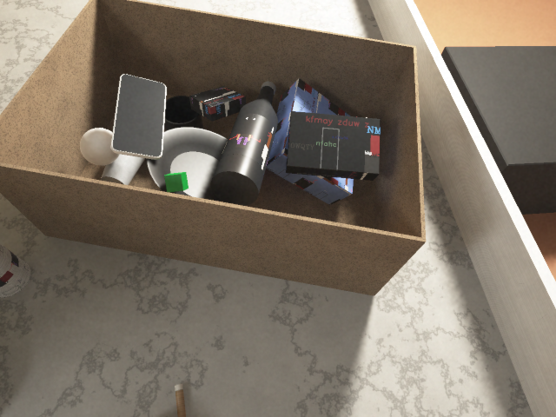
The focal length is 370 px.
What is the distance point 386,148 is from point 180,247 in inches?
17.25

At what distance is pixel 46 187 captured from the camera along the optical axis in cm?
50.4

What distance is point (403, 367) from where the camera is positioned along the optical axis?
0.59 metres

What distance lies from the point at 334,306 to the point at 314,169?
237 mm

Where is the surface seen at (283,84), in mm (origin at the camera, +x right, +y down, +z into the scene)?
(12, -264, 783)

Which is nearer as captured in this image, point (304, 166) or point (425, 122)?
point (304, 166)

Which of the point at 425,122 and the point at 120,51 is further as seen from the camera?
the point at 425,122

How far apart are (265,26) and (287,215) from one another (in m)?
0.40

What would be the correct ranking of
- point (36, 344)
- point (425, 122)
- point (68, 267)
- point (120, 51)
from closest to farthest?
point (36, 344) < point (68, 267) < point (120, 51) < point (425, 122)

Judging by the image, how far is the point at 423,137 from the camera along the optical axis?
84.9 centimetres

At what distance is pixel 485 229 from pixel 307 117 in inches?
14.73

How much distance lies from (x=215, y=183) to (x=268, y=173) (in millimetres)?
216

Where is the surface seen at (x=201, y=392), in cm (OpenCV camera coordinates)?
(-11.6, 27.6, 55.3)

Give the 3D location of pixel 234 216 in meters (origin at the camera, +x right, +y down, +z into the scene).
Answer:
(-0.058, 0.011, 0.487)

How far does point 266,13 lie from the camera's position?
1062 millimetres

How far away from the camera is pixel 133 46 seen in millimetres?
763

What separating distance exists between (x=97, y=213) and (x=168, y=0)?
0.80m

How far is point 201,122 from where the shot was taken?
2.460 feet

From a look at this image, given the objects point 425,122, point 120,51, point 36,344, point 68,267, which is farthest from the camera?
point 425,122

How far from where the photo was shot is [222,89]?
2.426 ft

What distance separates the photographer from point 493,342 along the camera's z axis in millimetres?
621

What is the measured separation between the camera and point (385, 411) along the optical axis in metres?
0.56
